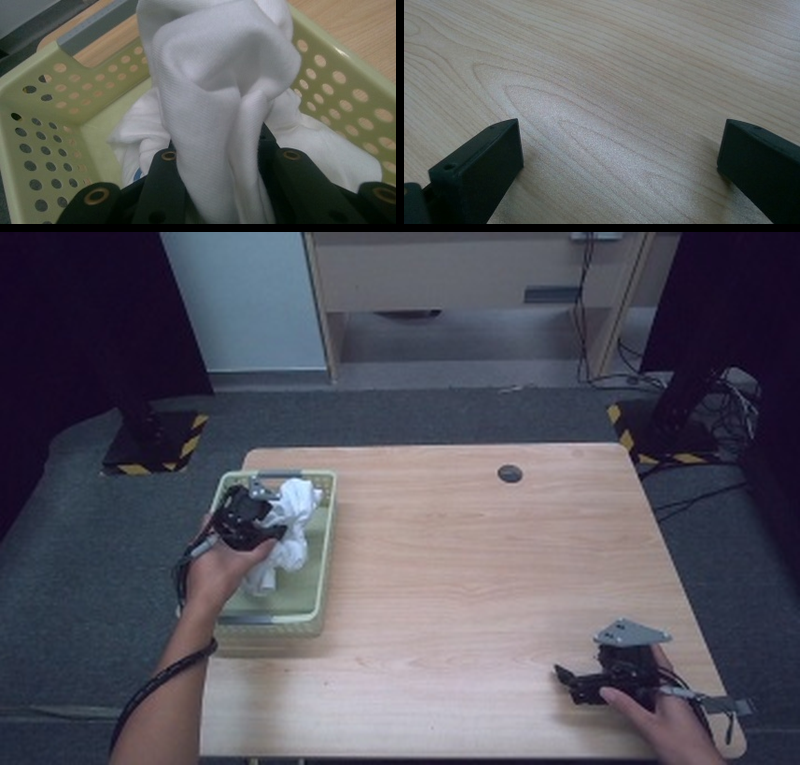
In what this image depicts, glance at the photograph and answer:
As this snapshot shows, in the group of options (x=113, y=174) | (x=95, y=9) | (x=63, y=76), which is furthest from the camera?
(x=95, y=9)

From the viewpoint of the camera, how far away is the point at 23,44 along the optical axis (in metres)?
1.18

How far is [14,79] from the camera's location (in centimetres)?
15.3

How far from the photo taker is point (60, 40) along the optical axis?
15.6cm

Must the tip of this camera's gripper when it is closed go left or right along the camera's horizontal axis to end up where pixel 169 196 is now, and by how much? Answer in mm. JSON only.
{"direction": "left", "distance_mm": 18}

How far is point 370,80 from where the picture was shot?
0.10 m

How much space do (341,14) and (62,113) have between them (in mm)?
301

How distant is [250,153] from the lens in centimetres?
7.4

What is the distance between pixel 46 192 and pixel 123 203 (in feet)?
0.36

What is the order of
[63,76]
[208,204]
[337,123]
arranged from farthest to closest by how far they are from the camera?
[63,76] > [337,123] > [208,204]

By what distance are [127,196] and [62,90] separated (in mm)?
159

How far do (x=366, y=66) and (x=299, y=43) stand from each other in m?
0.04

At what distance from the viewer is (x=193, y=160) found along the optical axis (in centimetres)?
6.3

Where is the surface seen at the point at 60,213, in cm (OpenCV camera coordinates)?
(-9.4, 6.9, 13.7)

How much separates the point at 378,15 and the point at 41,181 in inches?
12.94

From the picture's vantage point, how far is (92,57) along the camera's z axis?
25.7 centimetres

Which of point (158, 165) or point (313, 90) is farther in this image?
point (313, 90)

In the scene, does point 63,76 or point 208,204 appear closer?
point 208,204

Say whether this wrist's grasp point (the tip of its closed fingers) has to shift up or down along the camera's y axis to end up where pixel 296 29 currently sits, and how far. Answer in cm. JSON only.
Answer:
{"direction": "up", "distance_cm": 6.0}

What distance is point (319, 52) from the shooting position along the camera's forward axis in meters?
0.12

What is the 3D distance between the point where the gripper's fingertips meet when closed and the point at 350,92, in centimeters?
8.3

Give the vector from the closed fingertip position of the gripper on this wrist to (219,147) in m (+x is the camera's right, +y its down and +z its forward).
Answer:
(-0.003, 0.004, -0.050)

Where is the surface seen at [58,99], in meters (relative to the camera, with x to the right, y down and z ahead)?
(-0.128, -0.012, 0.184)

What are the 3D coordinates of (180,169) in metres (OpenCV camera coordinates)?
(-0.006, 0.019, 0.066)

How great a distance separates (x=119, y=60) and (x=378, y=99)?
0.637 ft

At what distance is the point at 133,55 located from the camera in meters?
0.20

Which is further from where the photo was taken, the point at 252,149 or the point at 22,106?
the point at 22,106
